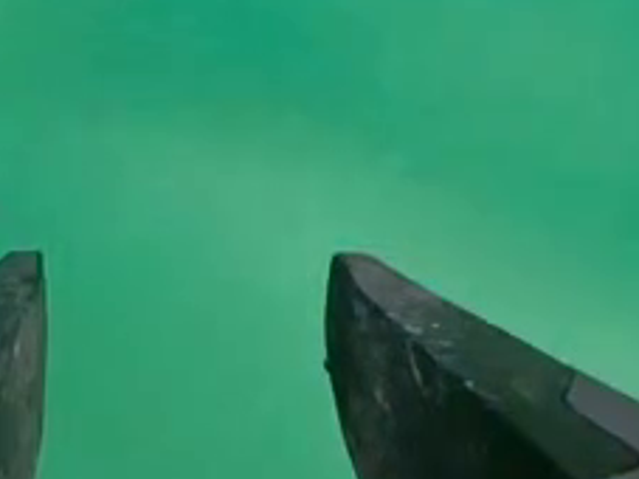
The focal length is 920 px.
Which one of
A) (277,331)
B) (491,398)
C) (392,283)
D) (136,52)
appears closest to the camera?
(491,398)

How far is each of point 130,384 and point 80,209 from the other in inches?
2.50

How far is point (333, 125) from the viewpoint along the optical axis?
30.2 centimetres

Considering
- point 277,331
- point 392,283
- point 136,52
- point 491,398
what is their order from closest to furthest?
1. point 491,398
2. point 392,283
3. point 136,52
4. point 277,331

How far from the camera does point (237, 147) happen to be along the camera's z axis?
0.299 meters

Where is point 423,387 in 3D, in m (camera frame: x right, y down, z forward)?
(0.009, 0.013, 0.086)

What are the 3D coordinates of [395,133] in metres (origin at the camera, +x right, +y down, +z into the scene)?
(0.023, -0.034, 0.306)

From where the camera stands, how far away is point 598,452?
7.0 centimetres

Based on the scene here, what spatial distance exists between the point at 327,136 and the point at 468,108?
4.5 cm

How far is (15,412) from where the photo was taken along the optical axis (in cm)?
8.4

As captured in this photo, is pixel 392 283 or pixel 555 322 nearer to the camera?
pixel 392 283

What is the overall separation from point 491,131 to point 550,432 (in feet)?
0.808

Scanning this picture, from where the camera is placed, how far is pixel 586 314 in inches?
13.04

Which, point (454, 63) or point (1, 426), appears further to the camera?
point (454, 63)

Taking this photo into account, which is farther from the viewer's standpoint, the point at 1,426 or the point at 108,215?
the point at 108,215

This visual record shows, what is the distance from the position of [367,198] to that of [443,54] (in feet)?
0.169

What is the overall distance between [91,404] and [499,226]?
14.9 cm

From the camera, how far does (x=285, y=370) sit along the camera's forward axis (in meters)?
0.322

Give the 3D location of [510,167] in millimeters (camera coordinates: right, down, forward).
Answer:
(60, -24, 314)

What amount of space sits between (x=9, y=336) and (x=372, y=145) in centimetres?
23.4

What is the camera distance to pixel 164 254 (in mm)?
305

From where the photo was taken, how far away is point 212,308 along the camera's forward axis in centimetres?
31.2

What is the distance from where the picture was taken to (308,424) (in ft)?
1.077
